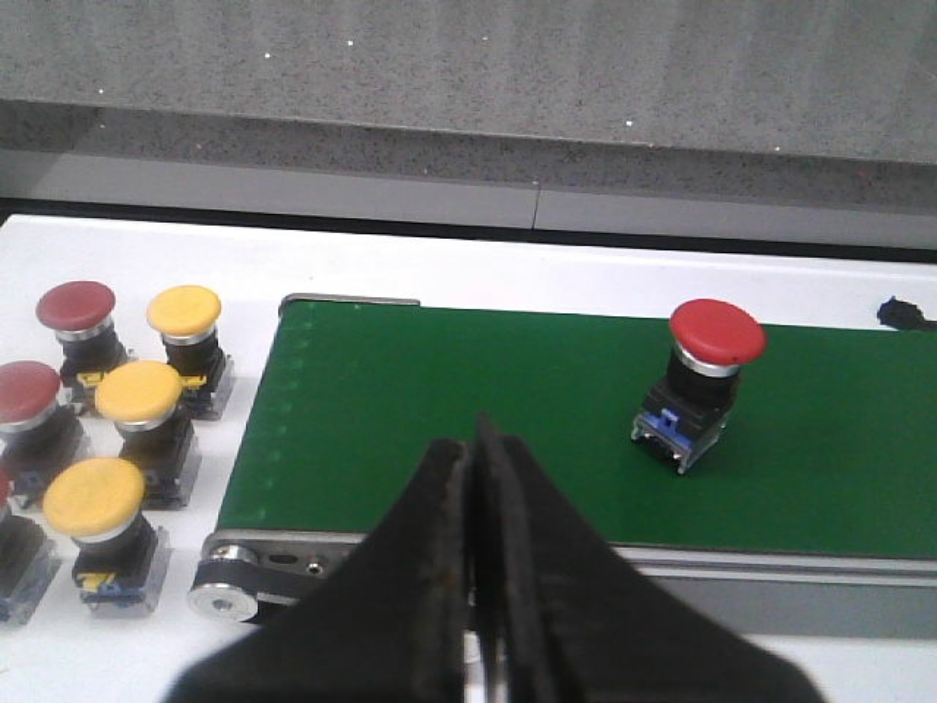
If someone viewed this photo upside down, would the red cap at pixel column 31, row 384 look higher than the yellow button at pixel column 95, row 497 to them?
No

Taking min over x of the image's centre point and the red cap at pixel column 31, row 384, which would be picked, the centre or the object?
The object

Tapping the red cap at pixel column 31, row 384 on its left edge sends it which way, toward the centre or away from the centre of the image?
Toward the centre

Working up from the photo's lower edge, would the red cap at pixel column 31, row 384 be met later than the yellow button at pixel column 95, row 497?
Yes

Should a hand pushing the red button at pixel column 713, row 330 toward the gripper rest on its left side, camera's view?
No

